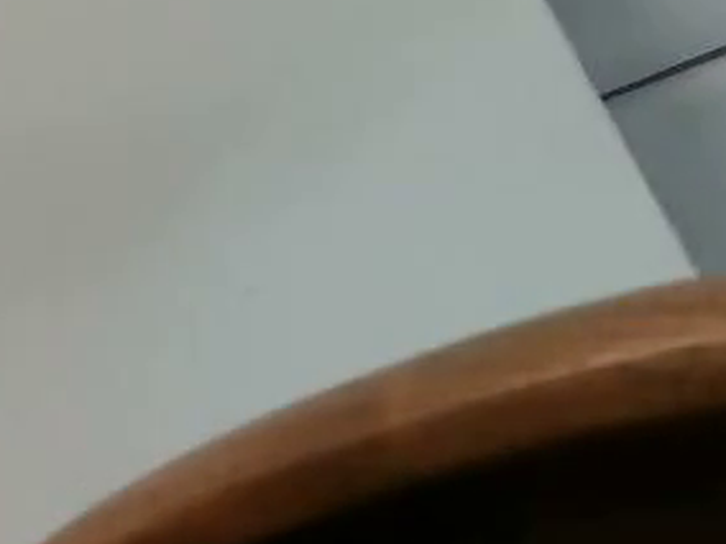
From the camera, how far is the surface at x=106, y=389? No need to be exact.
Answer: The depth of the surface at x=106, y=389 is 398 millimeters.
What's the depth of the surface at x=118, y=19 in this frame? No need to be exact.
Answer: Along the camera's viewing axis, the surface at x=118, y=19 is 422 millimeters out.
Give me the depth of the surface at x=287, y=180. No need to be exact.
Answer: The distance from the camera to the surface at x=287, y=180 is 442 millimeters.
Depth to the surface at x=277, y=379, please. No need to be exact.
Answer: Seen from the camera, the surface at x=277, y=379 lies at a depth of 427 millimeters.
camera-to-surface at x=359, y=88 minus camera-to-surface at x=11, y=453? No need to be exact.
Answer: Seen from the camera, the surface at x=359, y=88 lies further off than the surface at x=11, y=453 by about 82 millimeters.
